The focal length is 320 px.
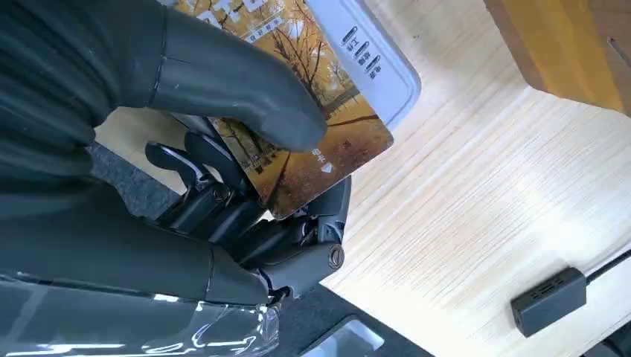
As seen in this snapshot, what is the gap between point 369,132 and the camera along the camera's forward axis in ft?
0.409
